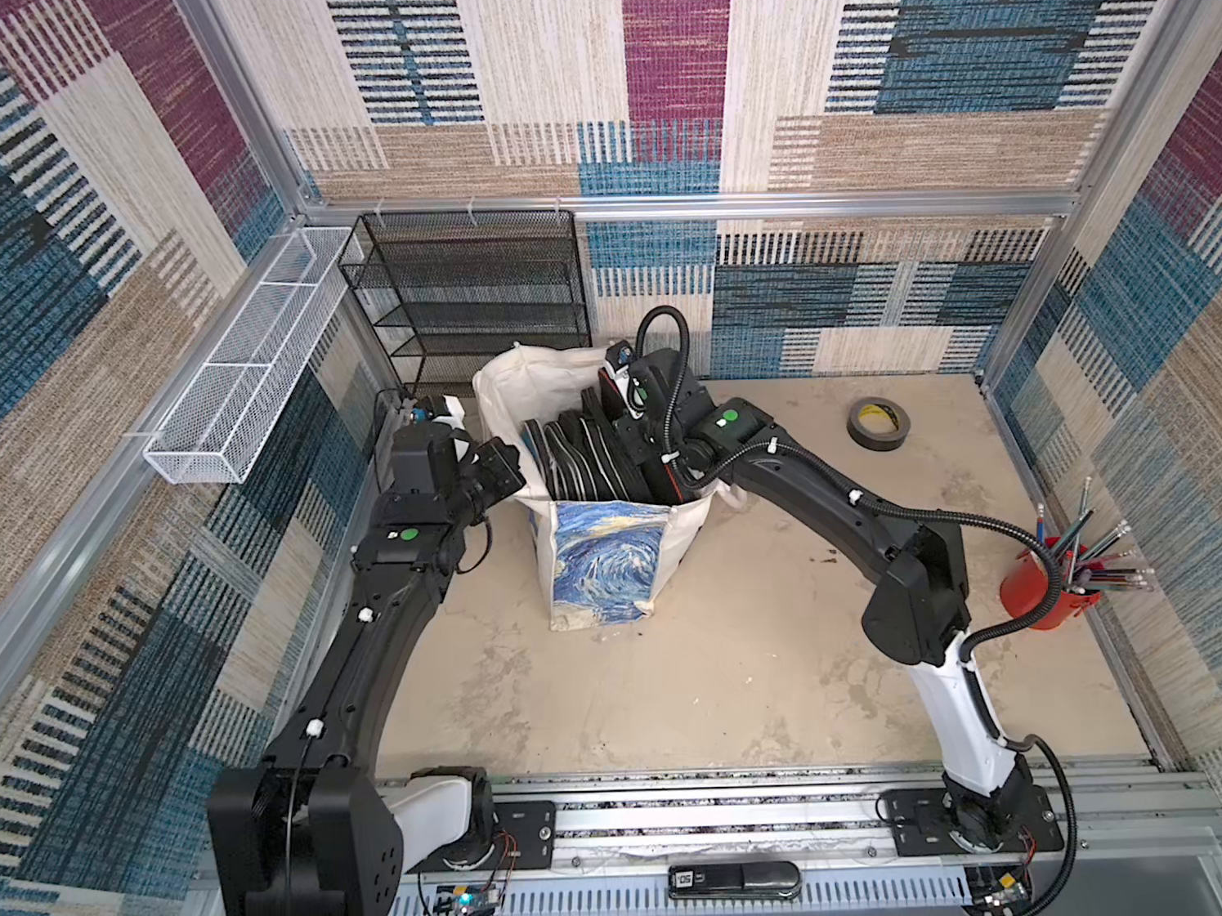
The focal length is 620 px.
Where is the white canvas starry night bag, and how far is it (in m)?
(600, 565), 0.816 m
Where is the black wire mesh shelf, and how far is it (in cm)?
(447, 292), 110.2 cm
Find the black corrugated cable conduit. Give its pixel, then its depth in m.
(642, 339), 0.744 m
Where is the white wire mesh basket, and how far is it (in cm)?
(215, 431), 71.5 cm
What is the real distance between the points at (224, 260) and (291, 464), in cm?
29.7
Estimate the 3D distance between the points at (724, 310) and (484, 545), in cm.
65.0
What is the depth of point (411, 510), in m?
0.607
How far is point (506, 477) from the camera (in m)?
0.718
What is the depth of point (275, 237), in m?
0.900
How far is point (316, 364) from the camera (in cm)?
101.0
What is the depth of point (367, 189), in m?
0.941
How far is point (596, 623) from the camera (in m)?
0.912
